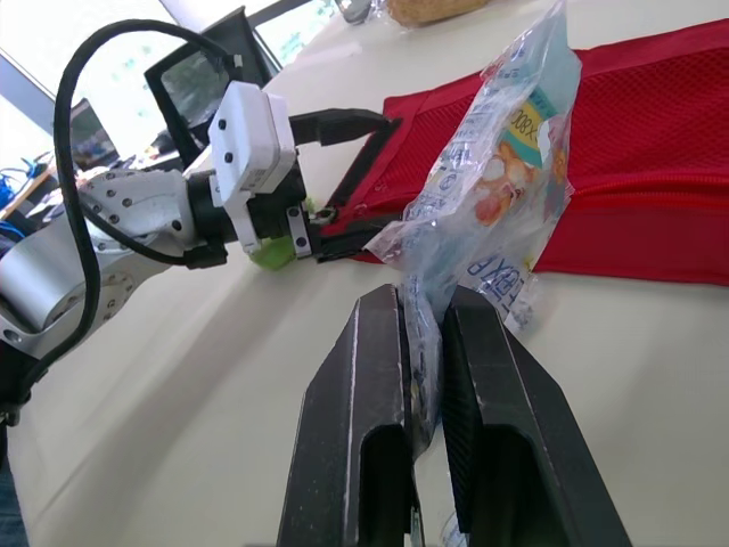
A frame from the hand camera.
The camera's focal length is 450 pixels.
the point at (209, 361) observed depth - 32.0 cm
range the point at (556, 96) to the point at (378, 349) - 6.8 cm
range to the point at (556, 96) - 9.4 cm
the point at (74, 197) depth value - 21.5 cm
